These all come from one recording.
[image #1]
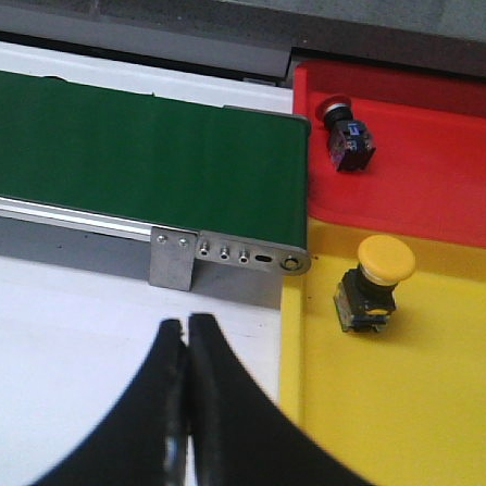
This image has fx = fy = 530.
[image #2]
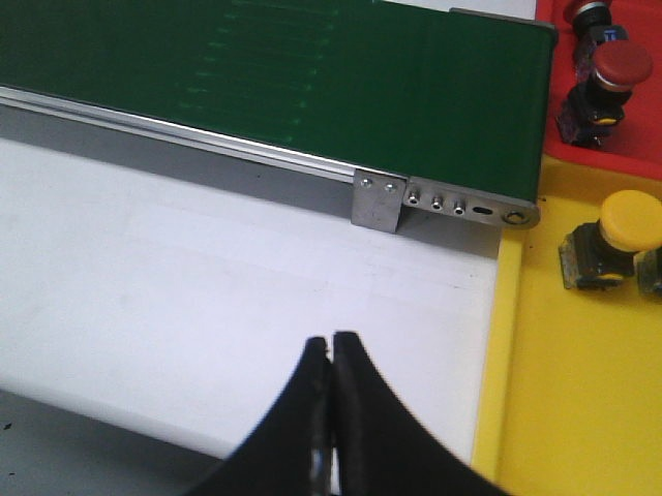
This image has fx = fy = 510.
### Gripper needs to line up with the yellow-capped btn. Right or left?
right

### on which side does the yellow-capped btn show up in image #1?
right

